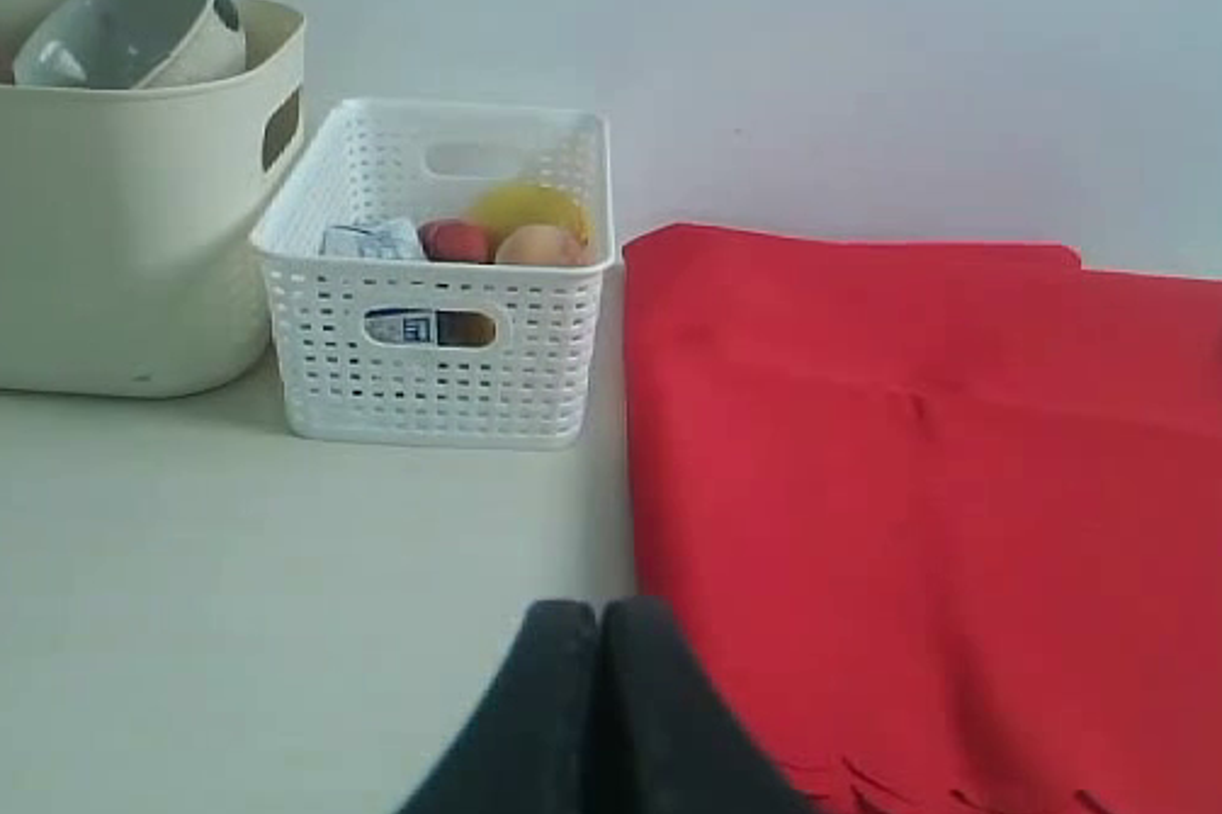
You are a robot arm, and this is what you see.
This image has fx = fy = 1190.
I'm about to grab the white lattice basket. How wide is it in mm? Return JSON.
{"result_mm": 132}
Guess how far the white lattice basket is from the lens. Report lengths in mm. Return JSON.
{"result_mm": 662}
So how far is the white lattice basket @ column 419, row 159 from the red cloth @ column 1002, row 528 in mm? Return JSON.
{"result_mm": 365}
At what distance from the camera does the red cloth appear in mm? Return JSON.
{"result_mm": 467}
